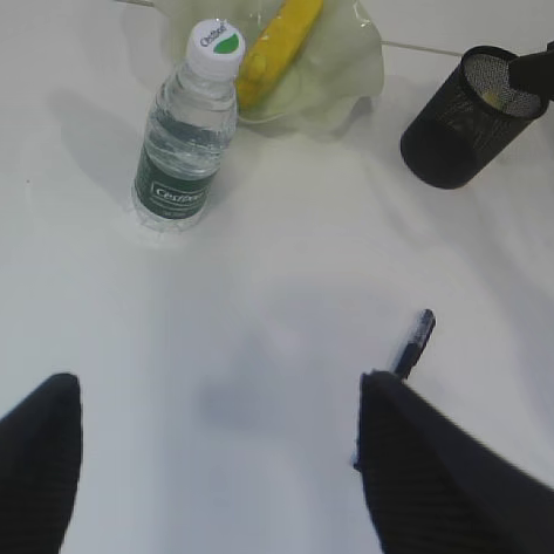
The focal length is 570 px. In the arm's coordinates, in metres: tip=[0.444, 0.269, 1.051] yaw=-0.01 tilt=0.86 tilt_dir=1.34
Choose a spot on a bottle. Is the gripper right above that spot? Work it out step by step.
Bottle: at (191, 125)
Where the gripper would land: (101, 506)
Error right in the image ≈ 0.024 m
Error up in the image ≈ 0.212 m
Image right, in the arm's axes = (cos(yaw), sin(yaw)) = (cos(-0.01), sin(-0.01)) = (1.000, -0.010)
Image up, in the arm's axes = (-sin(yaw), cos(yaw)) = (0.010, 1.000)
Move = error right × image right + error up × image up = 0.024 × (1.000, -0.010) + 0.212 × (0.010, 1.000) = (0.026, 0.212) m
New position = tip + move = (0.444, 0.269) + (0.026, 0.212) = (0.470, 0.481) m
Distance to move = √(0.026² + 0.212²) = 0.214 m
Lined up (within 0.02 m)? 0.214 ≥ 0.02, so no
